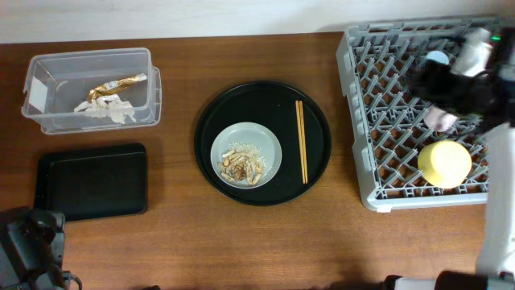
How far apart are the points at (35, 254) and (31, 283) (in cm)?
3.1
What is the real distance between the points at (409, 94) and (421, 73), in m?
0.039
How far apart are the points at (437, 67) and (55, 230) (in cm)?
61.5
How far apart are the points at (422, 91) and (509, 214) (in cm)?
26.2
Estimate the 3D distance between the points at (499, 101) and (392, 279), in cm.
40.2
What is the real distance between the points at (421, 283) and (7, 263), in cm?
57.1
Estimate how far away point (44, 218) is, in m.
0.469
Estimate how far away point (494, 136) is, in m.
0.462
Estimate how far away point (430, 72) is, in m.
0.626
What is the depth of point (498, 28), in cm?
51.5
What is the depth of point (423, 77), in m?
0.626
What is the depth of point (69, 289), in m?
0.377
